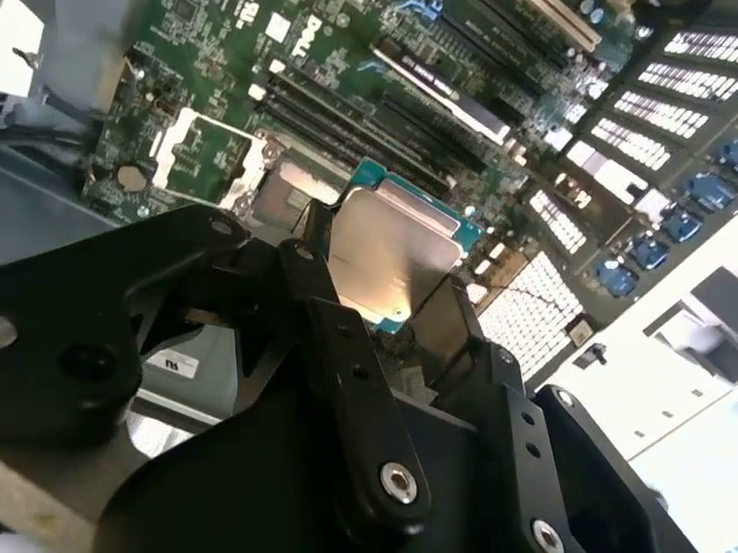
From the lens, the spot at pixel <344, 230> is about 139 mm away.
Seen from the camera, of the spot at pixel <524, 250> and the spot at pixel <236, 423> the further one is the spot at pixel <524, 250>.
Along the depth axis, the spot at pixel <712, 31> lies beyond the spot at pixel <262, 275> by 151 mm.
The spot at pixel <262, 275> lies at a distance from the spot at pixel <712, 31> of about 300 mm.
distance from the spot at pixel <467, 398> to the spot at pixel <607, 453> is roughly 31 mm
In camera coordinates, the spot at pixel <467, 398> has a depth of 109 mm.
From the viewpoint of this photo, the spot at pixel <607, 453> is 97 mm away.
